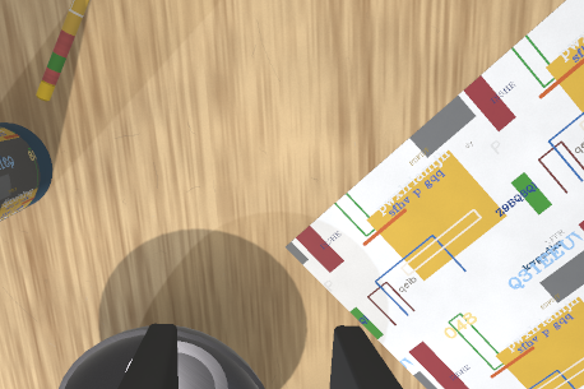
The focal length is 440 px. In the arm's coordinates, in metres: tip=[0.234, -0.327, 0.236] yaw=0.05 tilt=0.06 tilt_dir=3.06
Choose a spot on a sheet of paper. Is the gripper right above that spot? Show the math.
Sheet of paper: pixel (517, 251)
Where the gripper would land: (256, 203)
Gap right in the image ≈ 0.146 m
Gap up in the image ≈ -0.024 m
Image right, in the arm's axes = (cos(yaw), sin(yaw)) = (cos(0.05), sin(0.05)) = (0.999, 0.050)
Image up, in the arm's axes = (-sin(yaw), cos(yaw)) = (-0.050, 0.999)
Move = gap right × image right + gap up × image up = 0.146 × (0.999, 0.050) + (-0.024) × (-0.050, 0.999) = (0.147, -0.017) m
Goal = tip + move = (0.234, -0.327) + (0.147, -0.017) = (0.381, -0.344) m
Length of the move = √(0.147² + (-0.017)²) = 0.148 m
Lined up (within 0.02 m)? 0.148 ≥ 0.02, so no
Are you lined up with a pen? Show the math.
Pen: pixel (77, 10)
Where the gripper would land: (256, 203)
Gap right in the image ≈ -0.092 m
Gap up in the image ≈ 0.101 m
Image right, in the arm's axes = (cos(yaw), sin(yaw)) = (cos(0.05), sin(0.05)) = (0.999, 0.050)
Image up, in the arm's axes = (-sin(yaw), cos(yaw)) = (-0.050, 0.999)
Move = gap right × image right + gap up × image up = -0.092 × (0.999, 0.050) + 0.101 × (-0.050, 0.999) = (-0.097, 0.096) m
Goal = tip + move = (0.234, -0.327) + (-0.097, 0.096) = (0.137, -0.231) m
Length of the move = √((-0.097)² + 0.096²) = 0.136 m
Lined up (within 0.02 m)? 0.136 ≥ 0.02, so no
